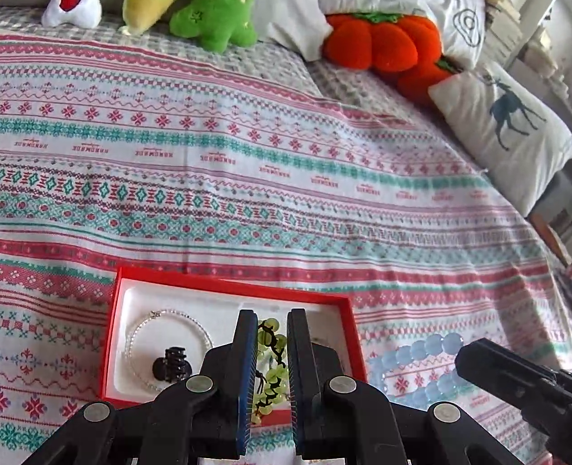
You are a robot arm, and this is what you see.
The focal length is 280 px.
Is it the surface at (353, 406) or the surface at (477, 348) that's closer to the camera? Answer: the surface at (353, 406)
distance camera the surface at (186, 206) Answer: roughly 30.2 cm
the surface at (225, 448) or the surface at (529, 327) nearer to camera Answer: the surface at (225, 448)
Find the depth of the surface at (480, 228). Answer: roughly 48.7 cm
